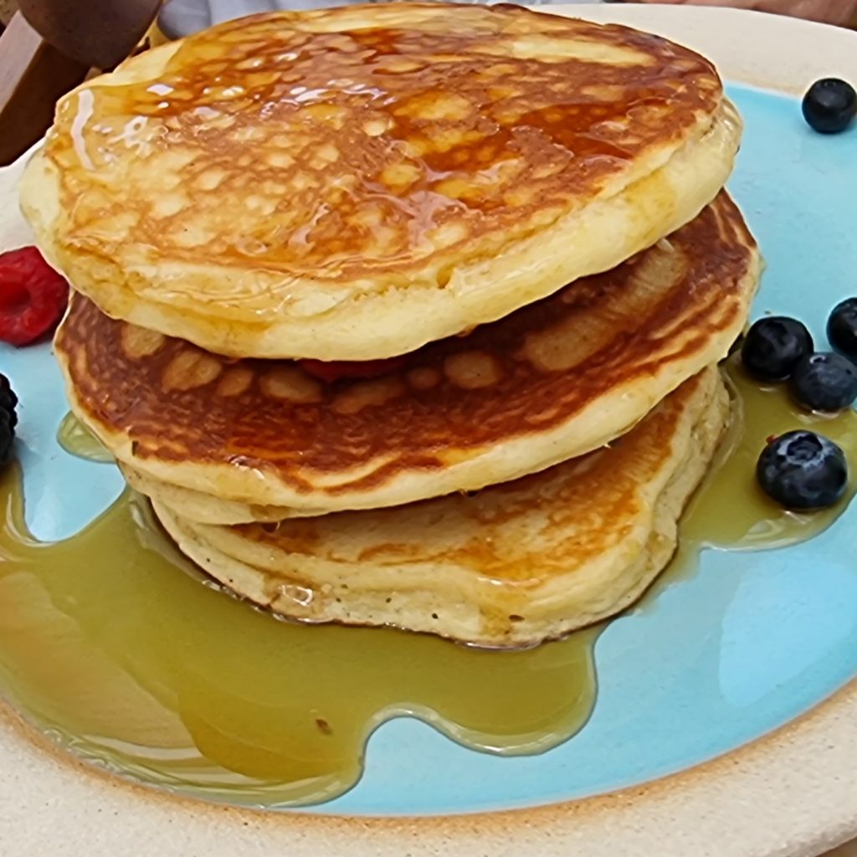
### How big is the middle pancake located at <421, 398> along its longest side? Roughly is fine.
11cm or so.

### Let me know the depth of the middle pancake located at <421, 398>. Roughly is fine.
The camera is 29cm from the middle pancake located at <421, 398>.

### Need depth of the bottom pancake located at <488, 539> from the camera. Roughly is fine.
Roughly 29cm.

